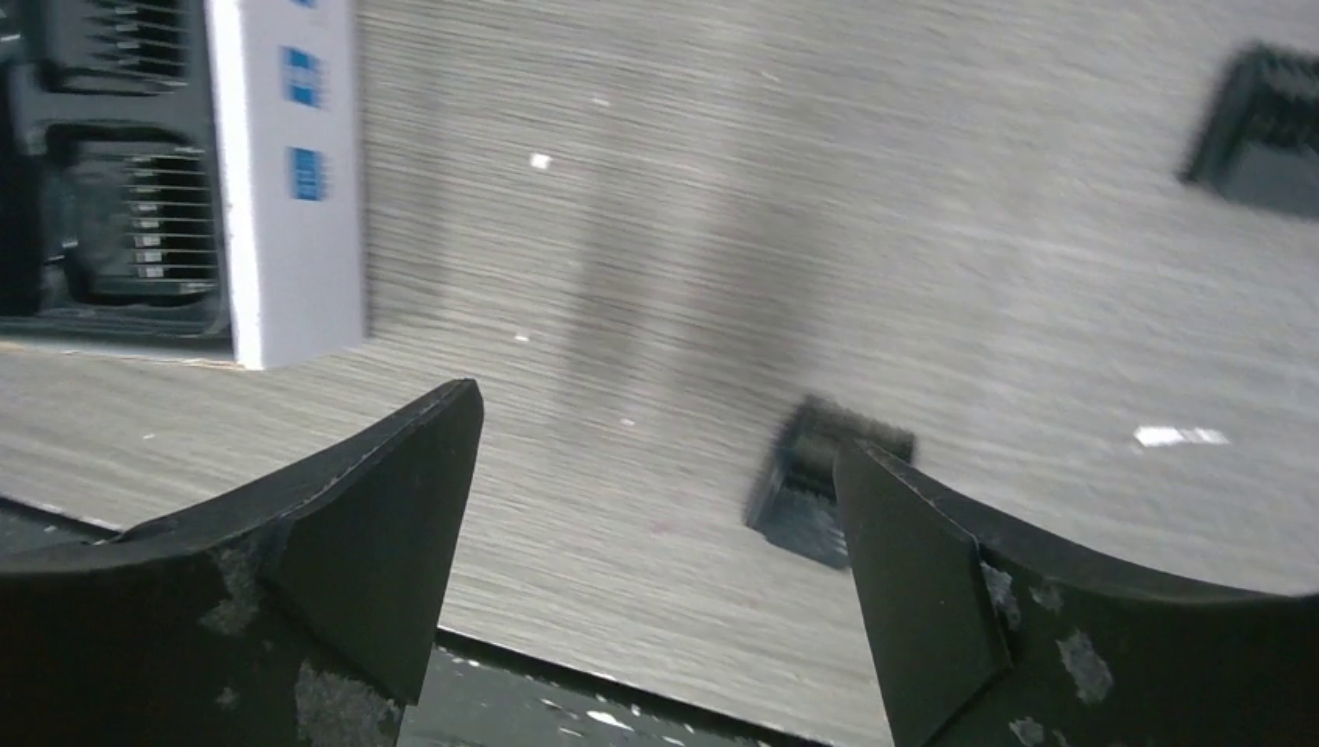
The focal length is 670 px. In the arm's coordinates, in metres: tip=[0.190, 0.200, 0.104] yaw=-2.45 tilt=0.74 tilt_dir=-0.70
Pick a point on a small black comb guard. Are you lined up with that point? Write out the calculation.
Small black comb guard: pixel (1257, 159)
Where the gripper would land if it went straight down: (697, 382)
Error right in the picture ≈ 0.166 m
Error up in the picture ≈ 0.072 m
Picture right, in the arm's axes = (cos(yaw), sin(yaw)) = (cos(-2.45), sin(-2.45)) = (-0.770, -0.638)
Picture up, in the arm's axes = (-sin(yaw), cos(yaw)) = (0.638, -0.770)
Move = error right · picture right + error up · picture up = 0.166 · (-0.770, -0.638) + 0.072 · (0.638, -0.770) = (-0.082, -0.161) m
New position = tip + move = (0.190, 0.200) + (-0.082, -0.161) = (0.108, 0.039) m
Length of the move = √((-0.082)² + (-0.161)²) = 0.181 m
Lined up (within 0.02 m)? 0.181 ≥ 0.02, so no
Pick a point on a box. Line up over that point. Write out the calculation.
Box: pixel (185, 248)
Where the gripper would land if it went straight down: (697, 382)
Error right in the picture ≈ -0.155 m
Error up in the picture ≈ 0.047 m
Picture right, in the arm's axes = (cos(yaw), sin(yaw)) = (cos(-2.45), sin(-2.45)) = (-0.770, -0.638)
Picture up, in the arm's axes = (-sin(yaw), cos(yaw)) = (0.638, -0.770)
Move = error right · picture right + error up · picture up = -0.155 · (-0.770, -0.638) + 0.047 · (0.638, -0.770) = (0.149, 0.063) m
New position = tip + move = (0.190, 0.200) + (0.149, 0.063) = (0.339, 0.263) m
Length of the move = √(0.149² + 0.063²) = 0.162 m
Lined up already (within 0.02 m)? 0.162 ≥ 0.02, so no
